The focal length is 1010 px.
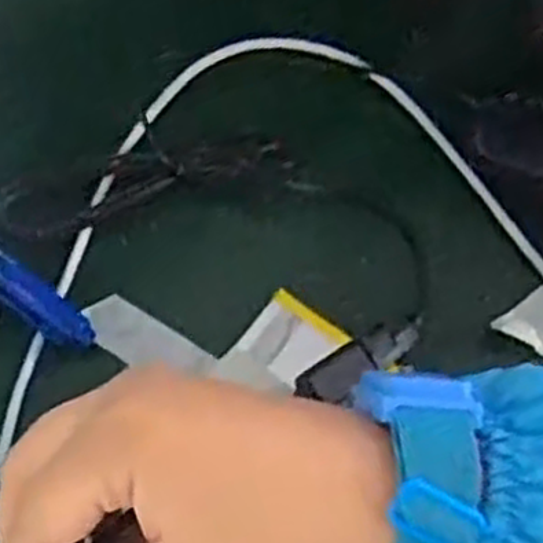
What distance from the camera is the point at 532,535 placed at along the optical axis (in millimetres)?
253

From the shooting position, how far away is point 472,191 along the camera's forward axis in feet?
1.324

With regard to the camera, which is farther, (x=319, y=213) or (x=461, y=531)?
(x=319, y=213)

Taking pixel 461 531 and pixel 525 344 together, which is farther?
pixel 525 344

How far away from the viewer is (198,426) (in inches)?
9.63

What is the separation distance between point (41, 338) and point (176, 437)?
135 millimetres

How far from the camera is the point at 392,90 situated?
1.375ft

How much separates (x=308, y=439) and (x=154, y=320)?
0.136 metres

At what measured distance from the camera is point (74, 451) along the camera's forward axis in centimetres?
25.0

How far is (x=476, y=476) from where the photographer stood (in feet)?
0.844

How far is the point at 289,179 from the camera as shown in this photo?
39.5 centimetres

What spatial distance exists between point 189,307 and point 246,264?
28mm

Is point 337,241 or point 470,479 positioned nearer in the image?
point 470,479

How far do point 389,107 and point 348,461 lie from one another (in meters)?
0.206

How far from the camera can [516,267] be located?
1.282ft

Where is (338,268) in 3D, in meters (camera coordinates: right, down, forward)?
(0.025, -0.001, 0.377)

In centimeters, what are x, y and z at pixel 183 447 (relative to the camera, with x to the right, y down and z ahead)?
(-2.2, 4.3, 24.3)

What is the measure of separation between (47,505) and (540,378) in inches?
5.59

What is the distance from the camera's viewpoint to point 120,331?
37.1 centimetres

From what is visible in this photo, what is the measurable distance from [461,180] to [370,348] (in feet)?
0.287

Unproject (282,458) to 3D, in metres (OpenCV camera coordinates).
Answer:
(0.003, 0.046, 0.245)
